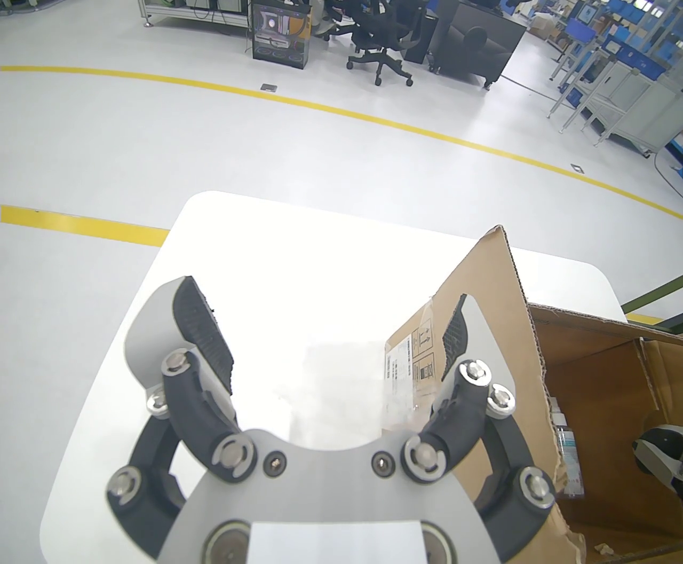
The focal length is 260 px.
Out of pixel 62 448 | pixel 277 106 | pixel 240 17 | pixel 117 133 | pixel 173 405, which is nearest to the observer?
pixel 173 405

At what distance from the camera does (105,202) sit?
3.858 ft

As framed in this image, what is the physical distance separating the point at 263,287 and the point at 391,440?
0.389 m

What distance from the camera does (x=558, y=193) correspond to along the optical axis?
6.263ft

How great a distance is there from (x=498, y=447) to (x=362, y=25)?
3.087 meters

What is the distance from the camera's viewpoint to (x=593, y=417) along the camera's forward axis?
33.3cm

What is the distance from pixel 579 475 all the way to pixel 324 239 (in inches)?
21.35

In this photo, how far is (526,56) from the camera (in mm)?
3703

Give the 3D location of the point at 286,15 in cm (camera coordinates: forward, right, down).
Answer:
(193.3, -37.4, -219.6)

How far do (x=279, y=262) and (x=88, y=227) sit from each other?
122.2cm

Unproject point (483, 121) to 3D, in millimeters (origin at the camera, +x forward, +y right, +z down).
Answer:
(2276, 1399, -1513)

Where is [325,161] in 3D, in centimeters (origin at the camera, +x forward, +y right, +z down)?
(158.3, -4.5, -76.8)

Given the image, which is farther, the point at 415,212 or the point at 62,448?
the point at 415,212

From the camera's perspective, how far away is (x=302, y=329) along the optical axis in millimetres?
402

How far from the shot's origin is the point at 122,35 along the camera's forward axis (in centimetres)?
206.2

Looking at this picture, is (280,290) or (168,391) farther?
(280,290)

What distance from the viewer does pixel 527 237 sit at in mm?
1570

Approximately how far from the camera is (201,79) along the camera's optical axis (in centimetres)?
183.4

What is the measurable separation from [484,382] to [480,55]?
3.715 m

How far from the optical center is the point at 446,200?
5.255 ft

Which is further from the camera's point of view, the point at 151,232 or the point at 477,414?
the point at 151,232

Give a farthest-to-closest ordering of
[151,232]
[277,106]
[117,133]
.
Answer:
1. [277,106]
2. [117,133]
3. [151,232]

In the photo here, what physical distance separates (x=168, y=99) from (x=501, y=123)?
9.310 feet
